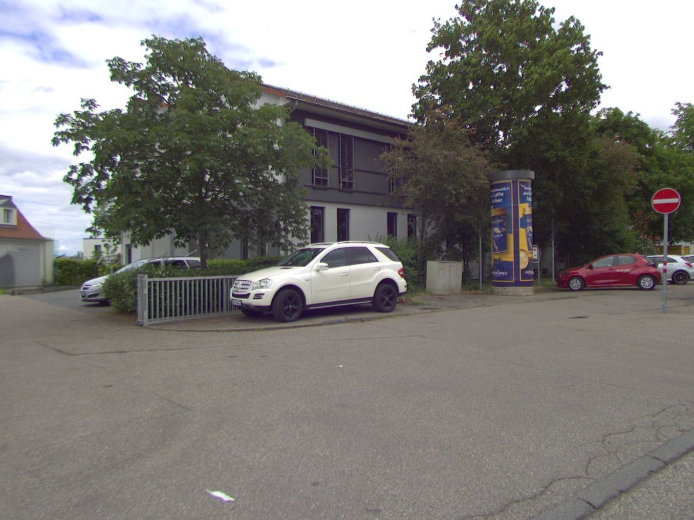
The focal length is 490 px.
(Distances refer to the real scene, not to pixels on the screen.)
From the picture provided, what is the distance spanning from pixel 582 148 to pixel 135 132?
1650 cm

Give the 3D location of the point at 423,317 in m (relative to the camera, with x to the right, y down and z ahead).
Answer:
(1.80, 1.30, 11.40)

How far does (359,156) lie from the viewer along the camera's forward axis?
22437 millimetres

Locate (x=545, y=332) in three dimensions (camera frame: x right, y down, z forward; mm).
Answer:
(3613, 1275, 8904)

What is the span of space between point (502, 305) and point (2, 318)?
13706 mm

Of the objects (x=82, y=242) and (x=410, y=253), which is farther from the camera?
(x=82, y=242)

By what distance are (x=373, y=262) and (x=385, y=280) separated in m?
0.77

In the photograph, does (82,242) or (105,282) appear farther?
(82,242)

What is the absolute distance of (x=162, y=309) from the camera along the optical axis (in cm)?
1241

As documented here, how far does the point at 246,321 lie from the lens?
35.5 ft

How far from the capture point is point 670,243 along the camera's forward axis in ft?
125

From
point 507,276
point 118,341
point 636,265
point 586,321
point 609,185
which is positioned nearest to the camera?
point 118,341

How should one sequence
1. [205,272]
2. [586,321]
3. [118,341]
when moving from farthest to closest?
[205,272], [586,321], [118,341]

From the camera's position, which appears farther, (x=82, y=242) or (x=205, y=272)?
(x=82, y=242)

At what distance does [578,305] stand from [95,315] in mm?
13022

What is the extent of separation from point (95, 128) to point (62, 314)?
17.7 ft

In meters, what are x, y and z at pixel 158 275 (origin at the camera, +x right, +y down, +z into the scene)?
(-4.57, 0.35, 11.75)

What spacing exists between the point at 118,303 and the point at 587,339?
11.2 metres

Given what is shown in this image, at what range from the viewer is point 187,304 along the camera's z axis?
1199 centimetres

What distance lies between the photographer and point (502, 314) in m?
11.7

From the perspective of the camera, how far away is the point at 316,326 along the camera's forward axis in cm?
1031

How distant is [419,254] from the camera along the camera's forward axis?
63.4ft

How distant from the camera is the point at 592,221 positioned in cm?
2649
